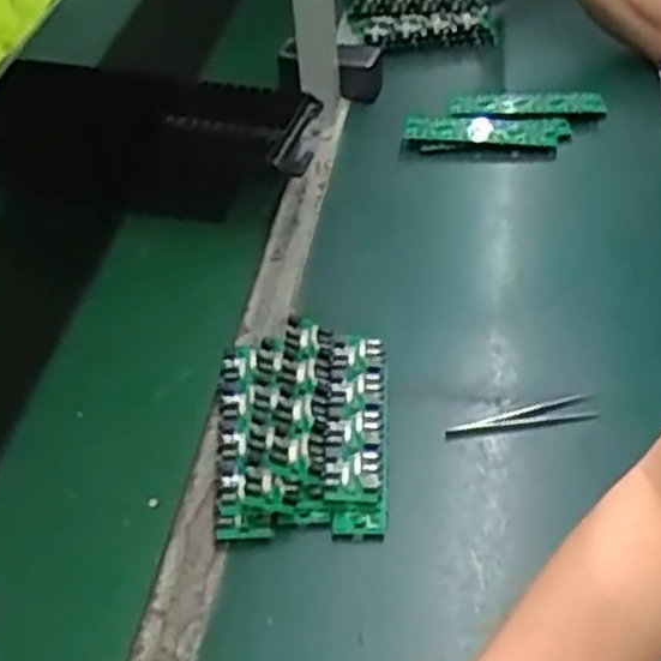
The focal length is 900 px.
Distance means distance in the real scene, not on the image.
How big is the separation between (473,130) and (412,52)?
8.60 inches

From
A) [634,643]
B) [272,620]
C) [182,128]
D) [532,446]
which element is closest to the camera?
[634,643]

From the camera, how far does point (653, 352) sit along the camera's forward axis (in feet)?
2.52

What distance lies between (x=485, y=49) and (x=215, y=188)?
0.47m

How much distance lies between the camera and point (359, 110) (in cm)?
113.7

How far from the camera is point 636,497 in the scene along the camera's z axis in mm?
437

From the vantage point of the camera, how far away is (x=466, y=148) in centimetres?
104.8

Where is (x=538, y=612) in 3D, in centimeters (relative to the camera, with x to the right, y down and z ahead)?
(10.1, 13.7, 43.1)

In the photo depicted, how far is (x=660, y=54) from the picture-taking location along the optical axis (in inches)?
44.33

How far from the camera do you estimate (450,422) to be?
2.510 ft

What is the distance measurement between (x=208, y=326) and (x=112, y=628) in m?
0.39

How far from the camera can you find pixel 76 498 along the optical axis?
755 millimetres

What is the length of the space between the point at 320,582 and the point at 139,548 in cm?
15.5

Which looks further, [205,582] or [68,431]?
[68,431]

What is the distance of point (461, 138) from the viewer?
3.459 ft

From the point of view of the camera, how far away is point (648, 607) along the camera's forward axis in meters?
0.42

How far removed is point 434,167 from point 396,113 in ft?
0.38

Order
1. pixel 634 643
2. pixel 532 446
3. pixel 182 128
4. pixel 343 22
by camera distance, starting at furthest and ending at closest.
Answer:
1. pixel 343 22
2. pixel 182 128
3. pixel 532 446
4. pixel 634 643

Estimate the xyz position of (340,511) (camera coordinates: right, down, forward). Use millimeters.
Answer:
(8, 144, 707)

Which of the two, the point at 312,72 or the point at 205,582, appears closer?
the point at 205,582

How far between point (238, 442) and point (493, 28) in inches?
30.94

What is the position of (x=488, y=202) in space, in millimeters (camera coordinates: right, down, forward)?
(182, -147, 1026)

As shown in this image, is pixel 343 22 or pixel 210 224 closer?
pixel 210 224
